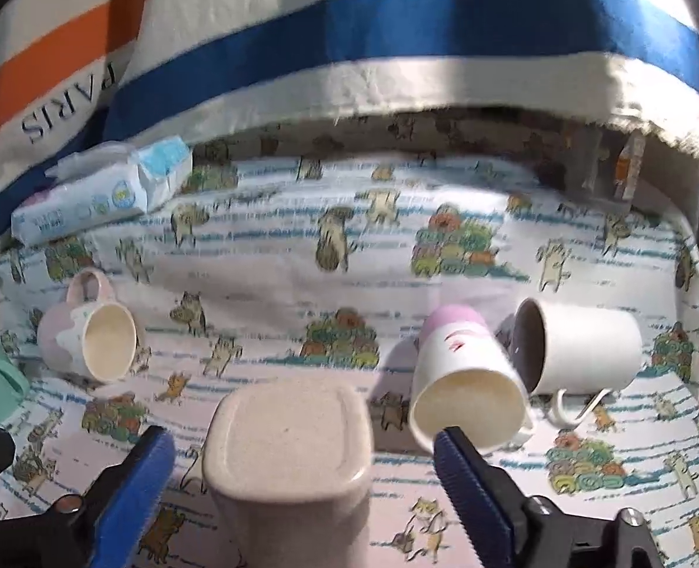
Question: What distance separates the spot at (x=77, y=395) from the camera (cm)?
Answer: Close to 26.7 cm.

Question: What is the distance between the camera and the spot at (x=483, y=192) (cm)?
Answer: Roughly 28.7 cm from the viewpoint.

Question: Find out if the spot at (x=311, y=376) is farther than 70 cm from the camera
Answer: No.

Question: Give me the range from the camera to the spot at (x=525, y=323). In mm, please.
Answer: That's 300 mm.

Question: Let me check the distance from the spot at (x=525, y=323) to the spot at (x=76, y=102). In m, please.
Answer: approx 0.513 m

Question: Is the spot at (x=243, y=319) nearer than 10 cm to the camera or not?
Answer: No.

